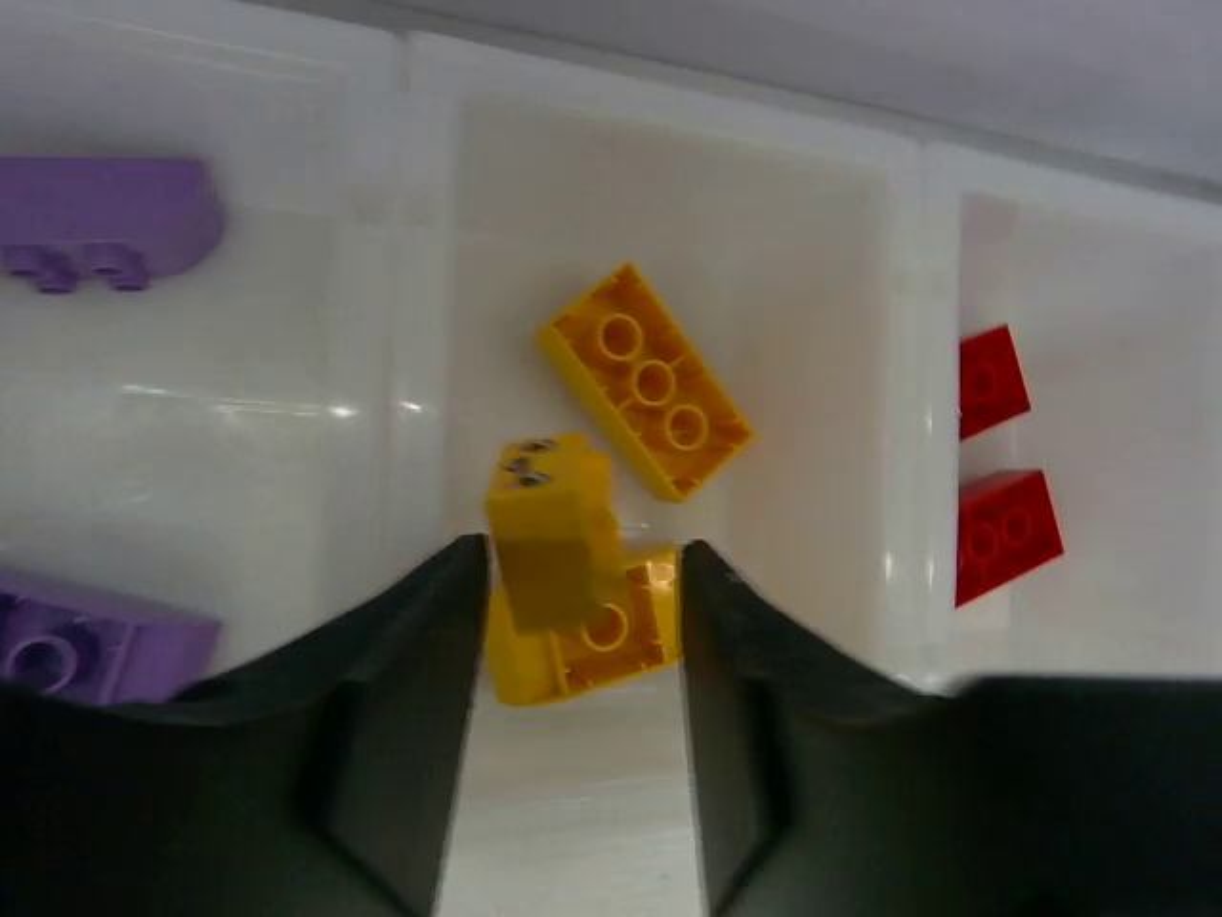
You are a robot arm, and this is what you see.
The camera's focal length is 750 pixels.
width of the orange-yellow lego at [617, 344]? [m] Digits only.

0.033

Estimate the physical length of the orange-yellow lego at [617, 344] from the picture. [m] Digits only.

0.062

